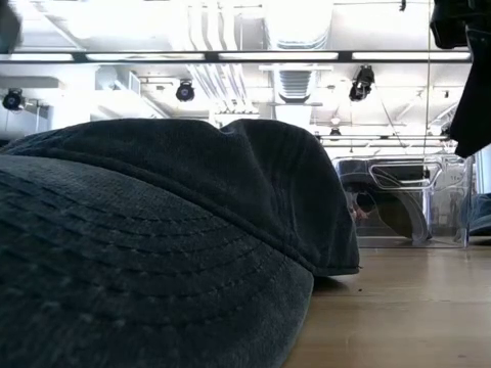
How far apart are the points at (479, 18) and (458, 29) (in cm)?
2.0
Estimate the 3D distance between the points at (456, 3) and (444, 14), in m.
0.01
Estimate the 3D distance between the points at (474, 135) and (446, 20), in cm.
10.1
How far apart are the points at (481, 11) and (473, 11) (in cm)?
0.6
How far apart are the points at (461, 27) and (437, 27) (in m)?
0.02
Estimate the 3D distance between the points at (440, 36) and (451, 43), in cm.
1.5
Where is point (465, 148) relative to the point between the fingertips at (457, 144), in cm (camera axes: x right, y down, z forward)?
1.4, 0.2, 1.4
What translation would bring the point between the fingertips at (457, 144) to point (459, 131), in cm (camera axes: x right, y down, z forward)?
-0.9, -0.7, -2.1
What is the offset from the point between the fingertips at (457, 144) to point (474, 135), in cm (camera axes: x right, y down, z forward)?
2.1, -0.9, 1.4
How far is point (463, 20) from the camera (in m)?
0.28
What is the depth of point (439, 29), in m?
0.30
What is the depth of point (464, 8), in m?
0.27
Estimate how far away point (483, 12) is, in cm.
26.5
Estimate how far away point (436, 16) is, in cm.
28.1
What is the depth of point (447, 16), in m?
0.28
